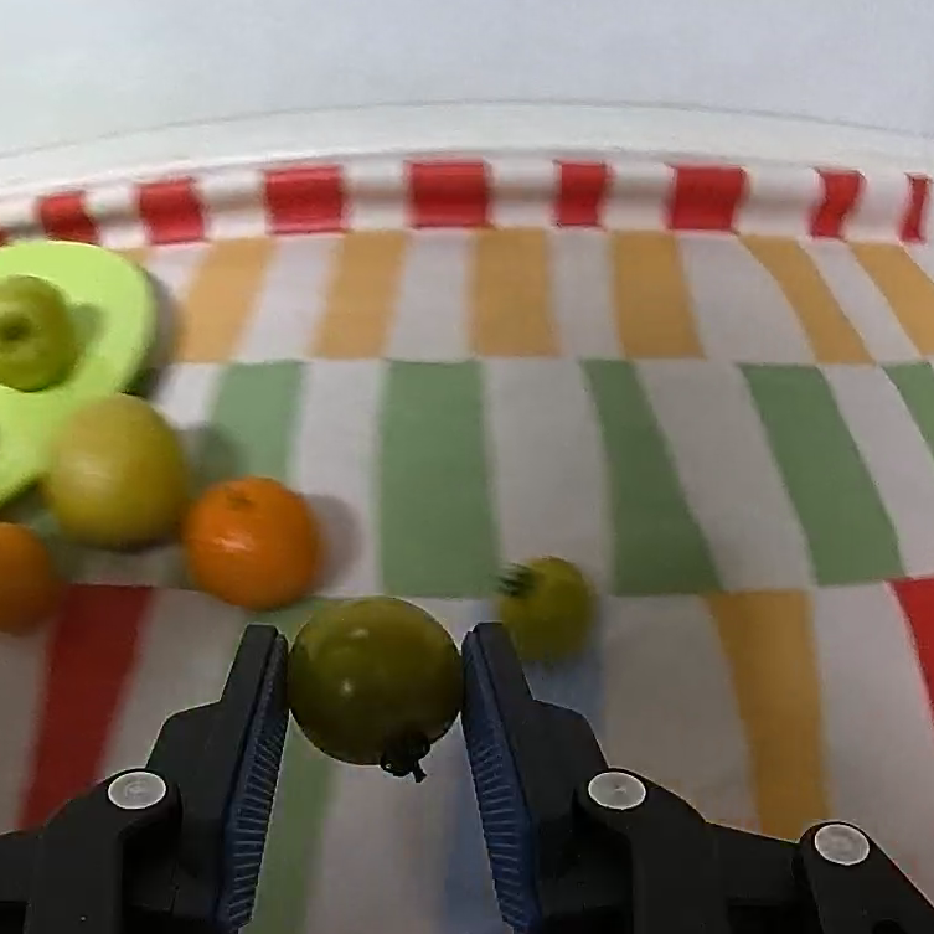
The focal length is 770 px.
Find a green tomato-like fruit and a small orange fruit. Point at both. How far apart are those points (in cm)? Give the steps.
Green tomato-like fruit: at (373, 671), depth ≈ 11.1 cm
Small orange fruit: at (249, 531), depth ≈ 21.2 cm
Gap in the image plane ≈ 3.6 cm
Depth gap = 21.2 - 11.1 = 10.1 cm
Total distance = sqrt(gap in the image plane^2 + depth gap^2) = sqrt(3.6^2 + 10.1^2) = 10.7 cm
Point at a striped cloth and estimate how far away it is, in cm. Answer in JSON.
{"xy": [870, 564], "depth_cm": 21.4}
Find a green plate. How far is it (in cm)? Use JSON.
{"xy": [1, 424], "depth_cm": 29.9}
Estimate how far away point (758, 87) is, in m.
0.335
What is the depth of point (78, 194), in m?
0.386
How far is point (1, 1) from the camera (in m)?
0.327
